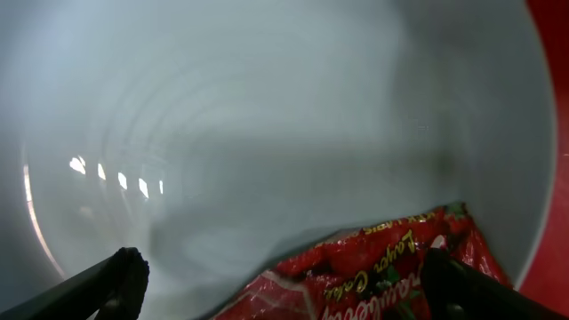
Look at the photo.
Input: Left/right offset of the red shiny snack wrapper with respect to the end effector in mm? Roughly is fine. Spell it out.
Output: Twenty-three millimetres right
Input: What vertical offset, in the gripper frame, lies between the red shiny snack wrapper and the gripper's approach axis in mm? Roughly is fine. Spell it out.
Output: Eight millimetres down
